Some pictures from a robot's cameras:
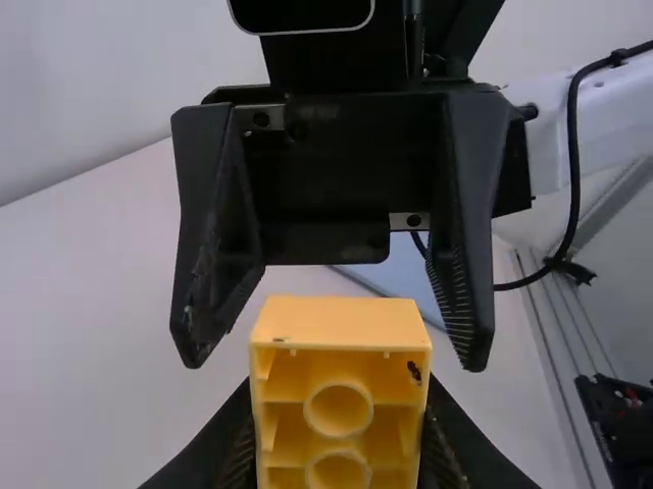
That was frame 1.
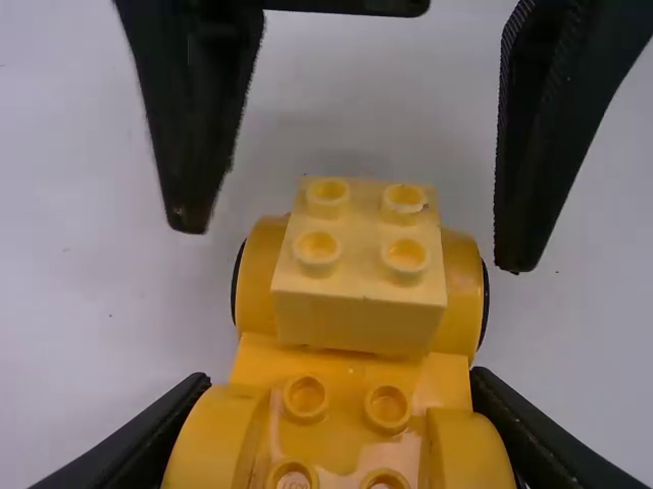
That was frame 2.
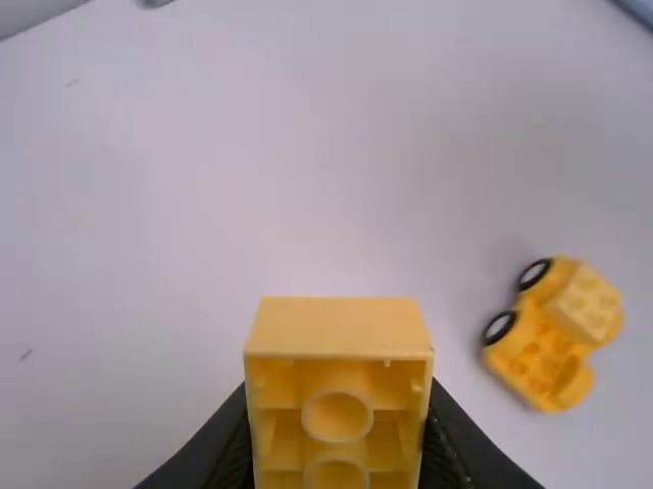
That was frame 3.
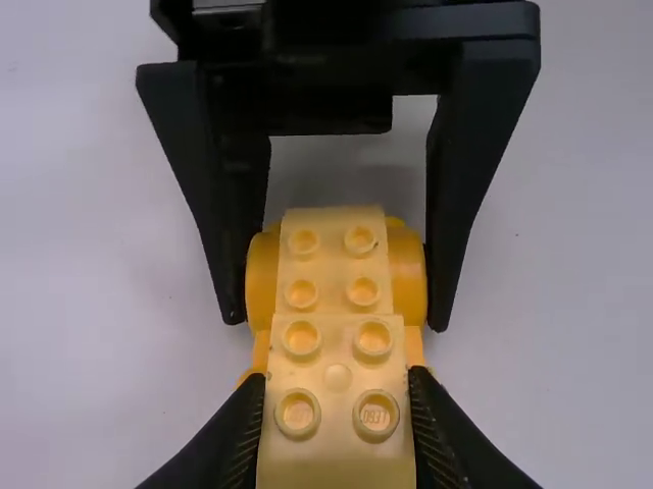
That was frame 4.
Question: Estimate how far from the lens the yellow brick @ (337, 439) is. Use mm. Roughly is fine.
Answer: Close to 80 millimeters.

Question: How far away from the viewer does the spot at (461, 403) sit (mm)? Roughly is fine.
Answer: About 127 millimeters.

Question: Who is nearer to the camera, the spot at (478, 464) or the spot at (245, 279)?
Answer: That's the spot at (478, 464).

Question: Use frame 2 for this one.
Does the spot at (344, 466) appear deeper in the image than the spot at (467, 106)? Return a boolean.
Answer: False

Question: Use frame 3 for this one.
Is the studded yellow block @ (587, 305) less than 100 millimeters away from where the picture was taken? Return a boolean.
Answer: False

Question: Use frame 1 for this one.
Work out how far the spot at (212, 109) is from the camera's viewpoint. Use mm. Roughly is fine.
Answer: 123 millimeters.

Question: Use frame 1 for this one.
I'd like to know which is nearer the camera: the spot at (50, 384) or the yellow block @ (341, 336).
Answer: The yellow block @ (341, 336).

